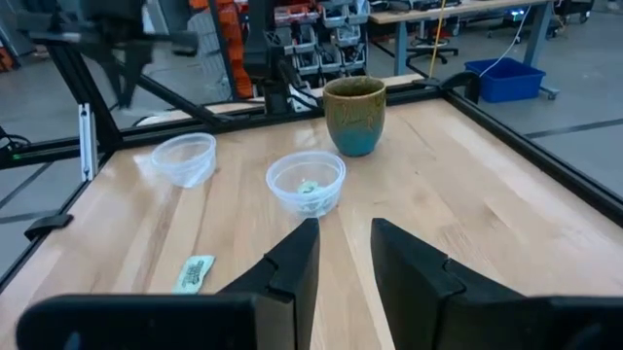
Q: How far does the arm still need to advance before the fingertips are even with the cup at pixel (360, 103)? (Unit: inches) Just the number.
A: 14.6
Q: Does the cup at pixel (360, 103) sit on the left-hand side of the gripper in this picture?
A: no
